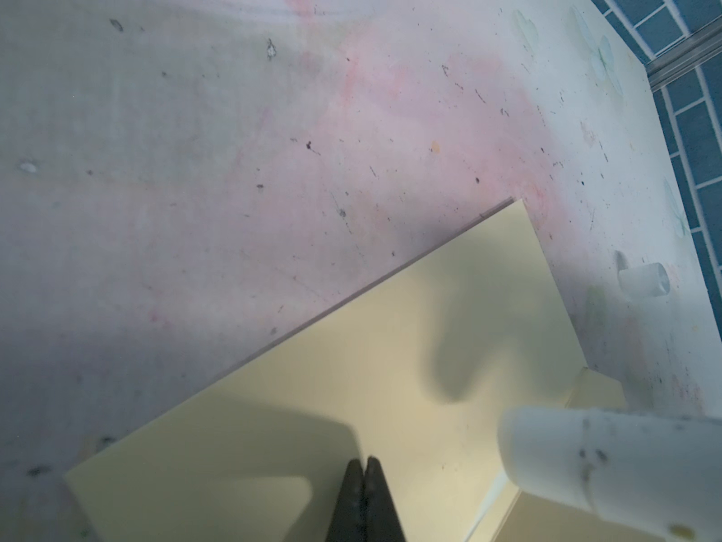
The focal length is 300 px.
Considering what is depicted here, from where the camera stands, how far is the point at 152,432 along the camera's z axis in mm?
73

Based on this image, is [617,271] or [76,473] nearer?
[76,473]

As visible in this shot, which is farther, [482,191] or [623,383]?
[623,383]

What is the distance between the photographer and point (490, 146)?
193mm

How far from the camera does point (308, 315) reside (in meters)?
0.102

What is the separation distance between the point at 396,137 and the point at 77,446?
14.9 cm

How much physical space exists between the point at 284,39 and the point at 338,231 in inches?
2.96

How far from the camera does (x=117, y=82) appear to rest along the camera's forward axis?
0.091m

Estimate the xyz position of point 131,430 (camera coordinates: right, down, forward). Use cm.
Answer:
(-5.6, 3.6, 7.1)

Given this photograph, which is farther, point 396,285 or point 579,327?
point 579,327

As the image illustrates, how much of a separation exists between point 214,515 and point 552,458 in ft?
0.298

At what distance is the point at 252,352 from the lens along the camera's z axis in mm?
89

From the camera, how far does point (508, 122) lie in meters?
0.213

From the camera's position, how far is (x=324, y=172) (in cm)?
12.1

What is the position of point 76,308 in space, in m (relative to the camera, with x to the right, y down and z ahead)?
(-0.068, 0.008, 0.072)

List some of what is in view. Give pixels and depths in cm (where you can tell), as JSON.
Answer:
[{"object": "stick", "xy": [619, 460], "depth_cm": 6.8}, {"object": "small white cap", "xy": [642, 281]}]

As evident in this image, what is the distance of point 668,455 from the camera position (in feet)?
0.207
